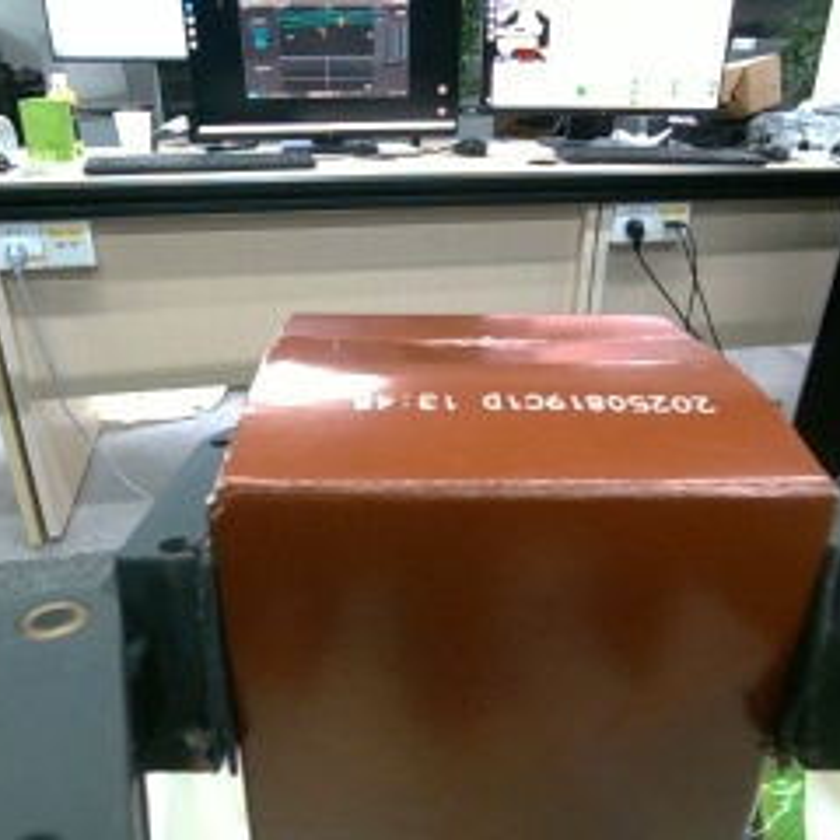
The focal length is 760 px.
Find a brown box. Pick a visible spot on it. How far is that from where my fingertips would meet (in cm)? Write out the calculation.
Where the fingertips would meet: pixel (482, 471), depth ≈ 11.4 cm
Brown box: pixel (519, 509), depth ≈ 6.8 cm
Forward = object depth − fingertip depth = 6.8 − 11.4 = -4.6 cm
Right of the fingertips ≈ 0.0 cm
Down from the fingertips ≈ 0.0 cm
Straight-line distance = √(forward² + right² + down²) = √((-4.6)² + 0.0² + 0.0²) = 4.6 cm
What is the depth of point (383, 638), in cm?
7.3
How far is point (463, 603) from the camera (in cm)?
7.2
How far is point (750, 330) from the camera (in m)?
1.728
